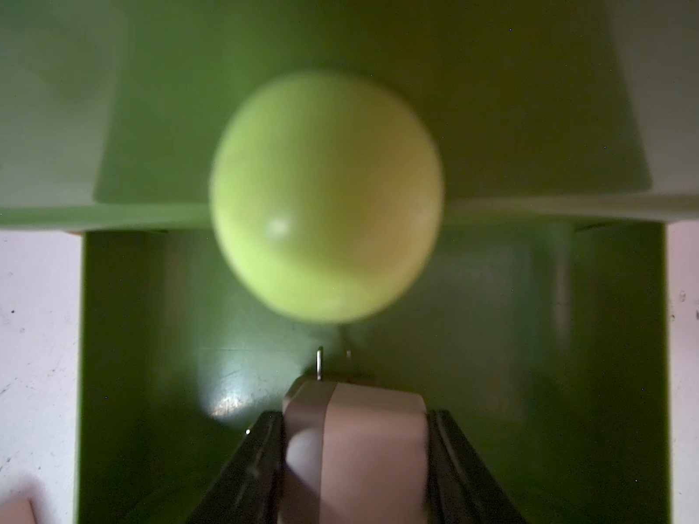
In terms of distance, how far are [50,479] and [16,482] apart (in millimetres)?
25

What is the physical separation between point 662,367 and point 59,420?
0.359 meters

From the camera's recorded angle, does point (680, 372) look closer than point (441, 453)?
No

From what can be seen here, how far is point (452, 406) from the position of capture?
0.511 feet

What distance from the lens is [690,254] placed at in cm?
20.1

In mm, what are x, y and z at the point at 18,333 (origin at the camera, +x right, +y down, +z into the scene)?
(-256, 52, 238)

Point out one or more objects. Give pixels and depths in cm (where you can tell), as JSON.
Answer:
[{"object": "pale green ball knob", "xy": [327, 195]}, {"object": "dusty pink plug", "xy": [373, 435], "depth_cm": 7.8}, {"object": "longer open drawer", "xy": [146, 363]}]

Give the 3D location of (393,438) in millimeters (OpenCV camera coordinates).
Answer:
(12, 44, 78)

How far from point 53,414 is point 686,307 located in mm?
464

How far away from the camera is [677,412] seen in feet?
0.617

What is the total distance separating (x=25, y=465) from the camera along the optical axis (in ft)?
0.735

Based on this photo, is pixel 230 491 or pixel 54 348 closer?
pixel 230 491

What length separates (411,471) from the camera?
0.253 feet

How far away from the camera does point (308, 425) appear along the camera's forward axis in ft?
0.261

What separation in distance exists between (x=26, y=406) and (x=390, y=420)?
299 millimetres

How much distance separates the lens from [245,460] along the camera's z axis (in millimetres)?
73

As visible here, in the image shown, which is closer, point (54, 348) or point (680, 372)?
point (680, 372)

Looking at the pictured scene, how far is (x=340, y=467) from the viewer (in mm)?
77
